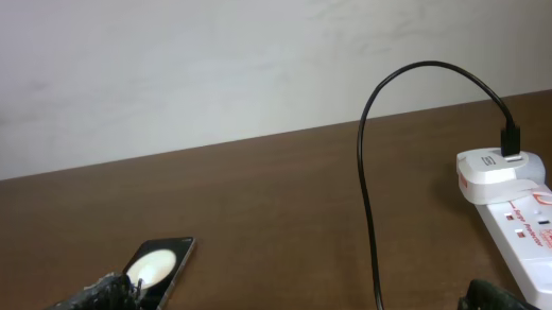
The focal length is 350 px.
how far in front of the tool tip is the socket at (x=547, y=238), along the approach
Answer:
0.154m
Give the straight-line distance between the plug at (x=499, y=172) and the tool tip.
Answer:
0.283m
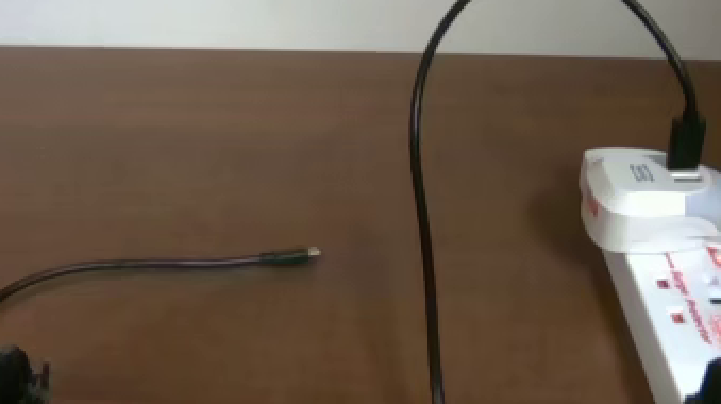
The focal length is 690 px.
how far in front of the tool tip is the socket at (x=707, y=311), along the approach
Answer:
0.176m
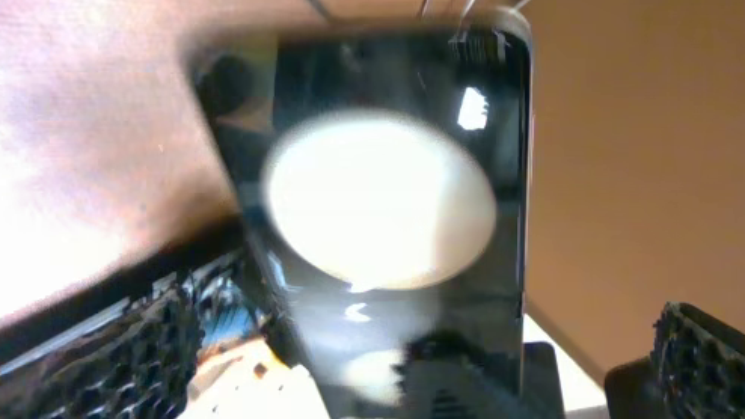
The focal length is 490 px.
how far in front of the tool tip is the glossy black phone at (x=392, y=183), along the approach
Answer:
0.029m
